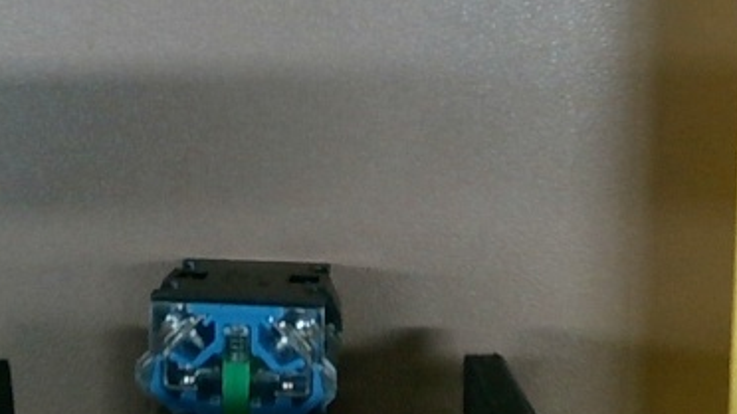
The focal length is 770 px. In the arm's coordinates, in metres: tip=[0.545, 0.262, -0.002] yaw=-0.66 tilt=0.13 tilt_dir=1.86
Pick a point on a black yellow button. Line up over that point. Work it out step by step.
Black yellow button: at (240, 369)
Where the gripper would land: (239, 373)
Offset right in the picture: about 0.004 m
Offset up in the picture: about 0.012 m
Picture right, in the arm's axes = (cos(yaw), sin(yaw)) = (cos(-0.66), sin(-0.66)) = (0.790, -0.613)
Picture up, in the arm's axes = (-sin(yaw), cos(yaw)) = (0.613, 0.790)
Move = offset right * picture right + offset up * picture up = 0.004 * (0.790, -0.613) + 0.012 * (0.613, 0.790) = (0.011, 0.007) m
Target = tip + move = (0.545, 0.262) + (0.011, 0.007) = (0.556, 0.269) m
Distance to move = sqrt(0.011^2 + 0.007^2) = 0.013 m
Already lined up (within 0.02 m)? 0.013 < 0.02, so yes
